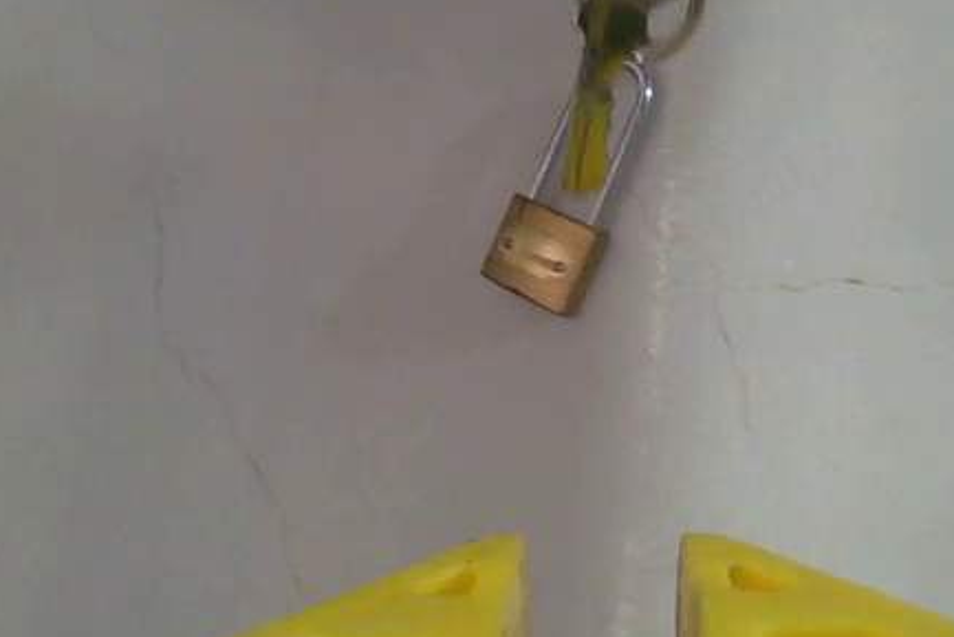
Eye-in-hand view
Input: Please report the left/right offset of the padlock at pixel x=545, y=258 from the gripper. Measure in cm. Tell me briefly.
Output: Estimate: 1.4 centimeters left.
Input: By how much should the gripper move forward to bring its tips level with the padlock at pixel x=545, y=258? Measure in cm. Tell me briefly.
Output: 14.7 centimeters more.
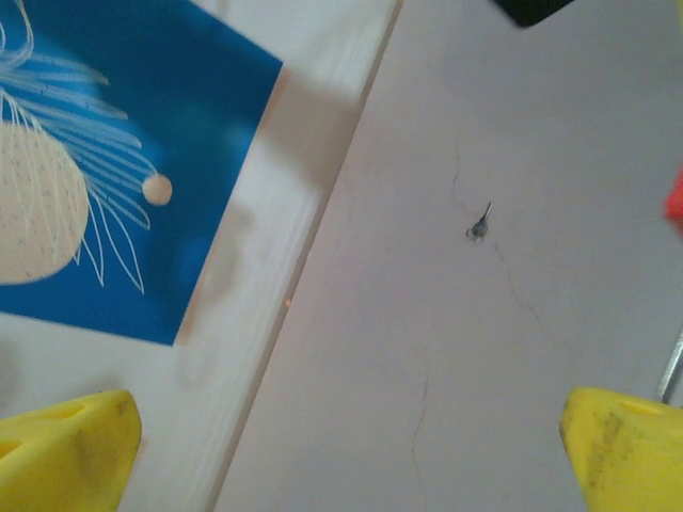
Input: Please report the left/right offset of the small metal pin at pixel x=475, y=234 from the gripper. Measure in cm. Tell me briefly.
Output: Estimate: 11.8 centimeters right.
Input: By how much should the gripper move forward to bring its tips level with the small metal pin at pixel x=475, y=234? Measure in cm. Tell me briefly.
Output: 28.4 centimeters more.
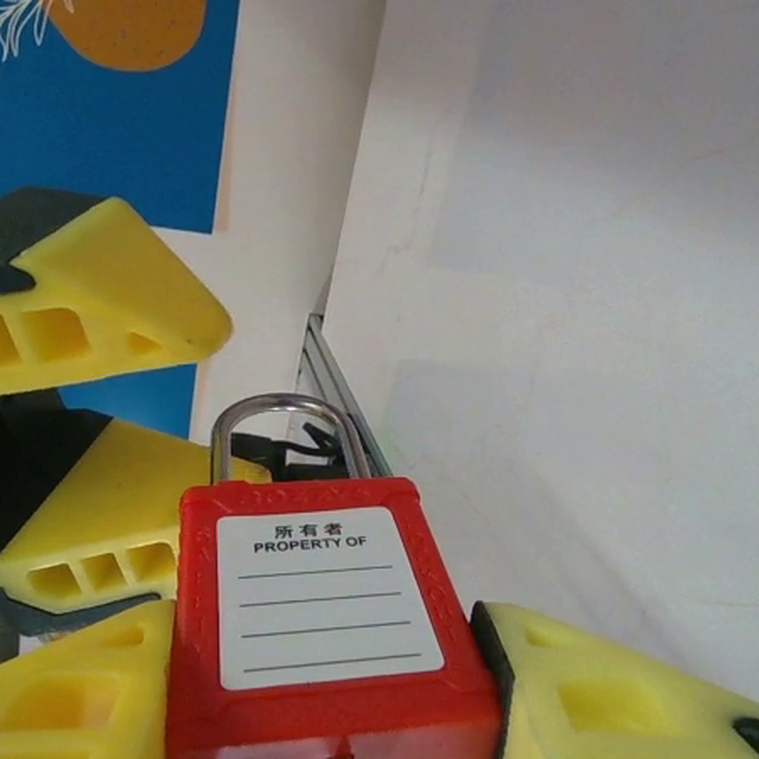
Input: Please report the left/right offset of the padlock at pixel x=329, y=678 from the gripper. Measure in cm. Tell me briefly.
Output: Estimate: 0.1 centimeters left.
